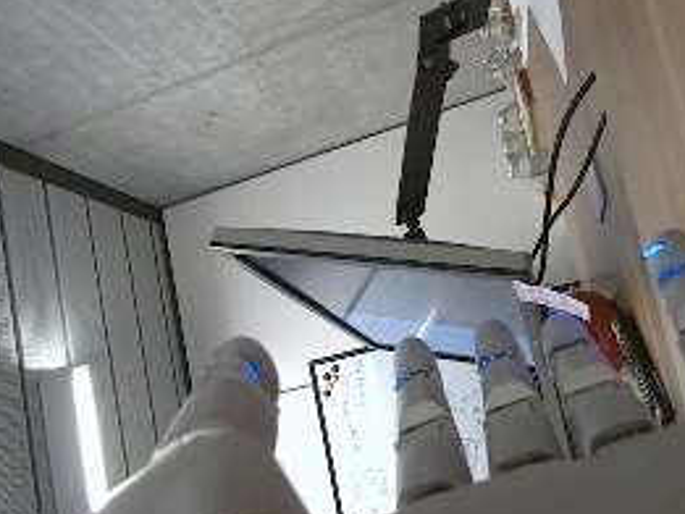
(1) From where this photo was taken, how far away is the point at (137, 308)?
Solution: The distance from the camera to the point at (137, 308) is 2.29 meters.
(2) Using depth, how far is the point at (248, 171) from the point at (182, 197)?
Solution: The point at (248, 171) and the point at (182, 197) are 0.33 meters apart.
(3) Need the closer of the point at (9, 64) and the point at (248, 171) to the camera.
Solution: In this photo, of the point at (9, 64) and the point at (248, 171), the one closer to the camera is the point at (9, 64).
